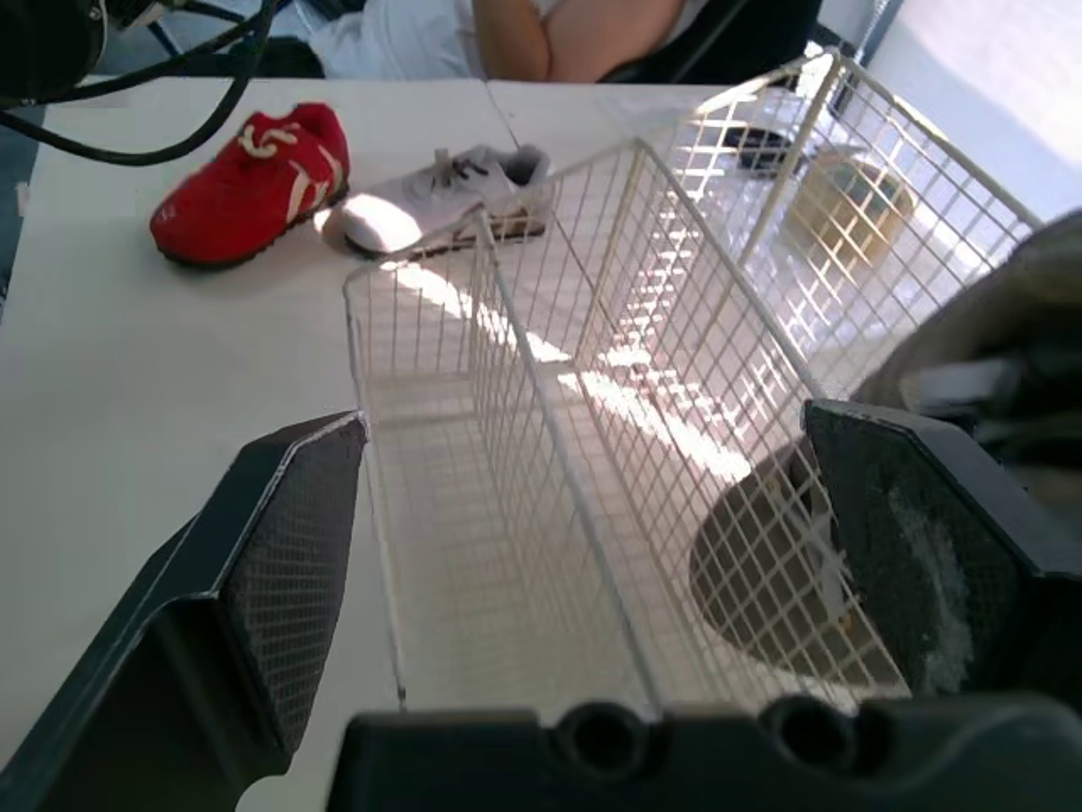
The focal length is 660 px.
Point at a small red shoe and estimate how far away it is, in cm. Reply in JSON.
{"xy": [283, 170], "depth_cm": 45.9}
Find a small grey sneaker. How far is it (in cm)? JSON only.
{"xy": [389, 219], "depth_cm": 46.6}
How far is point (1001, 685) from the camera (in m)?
0.063
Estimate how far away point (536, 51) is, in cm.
88.0
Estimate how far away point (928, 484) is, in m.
0.072
